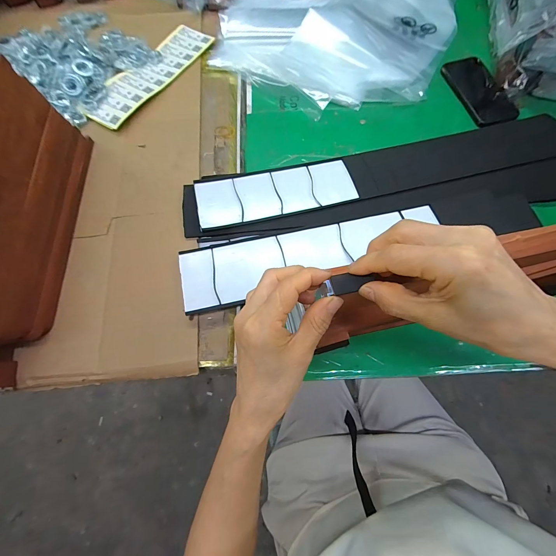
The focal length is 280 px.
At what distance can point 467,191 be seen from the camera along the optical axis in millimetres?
453

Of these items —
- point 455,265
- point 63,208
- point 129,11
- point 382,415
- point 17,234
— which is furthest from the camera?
point 129,11

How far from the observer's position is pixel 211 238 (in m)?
0.447

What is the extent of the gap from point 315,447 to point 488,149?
58.9cm

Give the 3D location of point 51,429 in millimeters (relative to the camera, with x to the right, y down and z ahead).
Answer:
(-771, 514, 970)

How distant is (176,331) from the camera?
404 millimetres

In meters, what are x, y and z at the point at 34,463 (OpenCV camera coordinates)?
(-0.813, 0.619, 0.952)

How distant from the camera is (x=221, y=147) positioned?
522mm

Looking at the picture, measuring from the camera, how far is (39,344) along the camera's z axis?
39.9cm

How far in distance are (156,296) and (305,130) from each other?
0.397 m

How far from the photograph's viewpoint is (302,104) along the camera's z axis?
21.78 inches

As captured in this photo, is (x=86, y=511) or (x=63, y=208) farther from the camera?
(x=86, y=511)

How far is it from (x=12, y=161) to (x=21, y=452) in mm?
1110

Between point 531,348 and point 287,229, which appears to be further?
point 287,229

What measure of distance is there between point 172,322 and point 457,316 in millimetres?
355

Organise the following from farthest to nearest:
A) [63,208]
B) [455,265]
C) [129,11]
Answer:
[129,11]
[63,208]
[455,265]

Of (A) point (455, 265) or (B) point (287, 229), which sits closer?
(A) point (455, 265)

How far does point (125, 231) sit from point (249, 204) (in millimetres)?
205

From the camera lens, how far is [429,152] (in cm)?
50.1

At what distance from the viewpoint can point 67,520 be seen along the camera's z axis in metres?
0.872

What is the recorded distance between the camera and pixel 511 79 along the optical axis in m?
0.527

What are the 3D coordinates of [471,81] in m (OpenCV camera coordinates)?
(0.453, -0.458, 0.665)

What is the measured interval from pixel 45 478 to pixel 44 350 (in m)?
0.920
